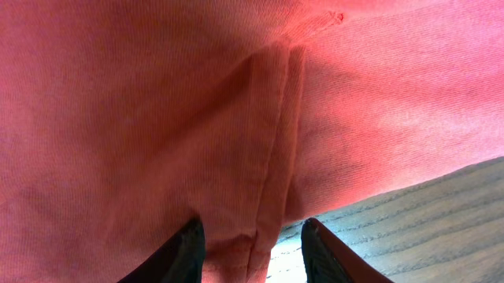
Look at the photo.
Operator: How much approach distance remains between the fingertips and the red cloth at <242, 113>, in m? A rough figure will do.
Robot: About 0.02 m along the axis.
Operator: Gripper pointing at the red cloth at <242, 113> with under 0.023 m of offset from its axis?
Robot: no
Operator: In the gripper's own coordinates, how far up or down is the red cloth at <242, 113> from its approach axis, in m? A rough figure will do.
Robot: The gripper should go 0.04 m up.
